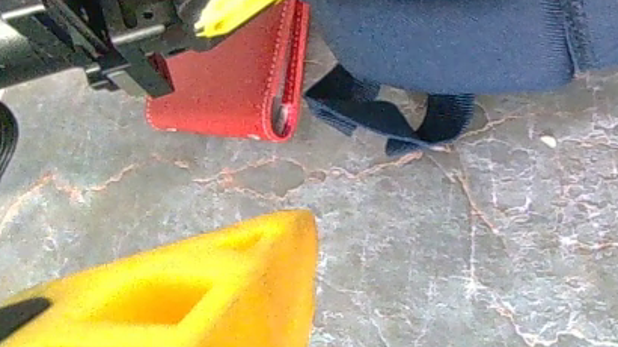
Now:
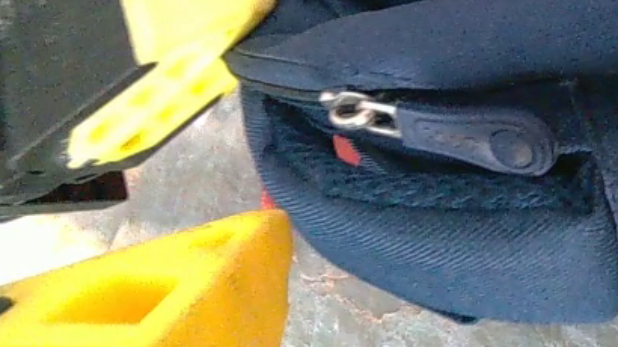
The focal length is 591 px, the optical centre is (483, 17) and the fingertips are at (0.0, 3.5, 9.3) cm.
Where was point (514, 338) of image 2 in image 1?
[417, 177]
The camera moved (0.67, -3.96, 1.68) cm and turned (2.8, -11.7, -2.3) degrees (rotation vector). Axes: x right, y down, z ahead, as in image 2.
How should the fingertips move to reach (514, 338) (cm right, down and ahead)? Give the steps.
Same point in image 1: (417, 177)
Lens distortion: small
Corrected for the turn = (417, 177) rotated by (-2.8, 11.7, 2.3) degrees = (531, 208)
Disparity in y = 208 − 338 = -130 px
Pixels from centre = 208 − 17 = 191 px
Depth = (focal length × move down − pixels from centre × move ahead) ÷ disparity = (591 × (-3.96) − 191 × 1.68) ÷ (-130) = (-2340.36 − 320.88) ÷ (-130) = -2661.24 ÷ (-130) = 20.5 cm
Right of the camera = (x − centre x) × depth ÷ focal length = (514 − 483) × 20.5 ÷ 591 = 1.1 cm
Down from the camera = (y − centre y) × depth ÷ focal length = (338 − 17) × 20.5 ÷ 591 = 11.1 cm
Offset = (right, down, depth) − fingertips = (1.1, 11.1, 20.5) − (0.0, 3.5, 9.3) = (1.1, 7.6, 11.2) cm
Between the fingers? no
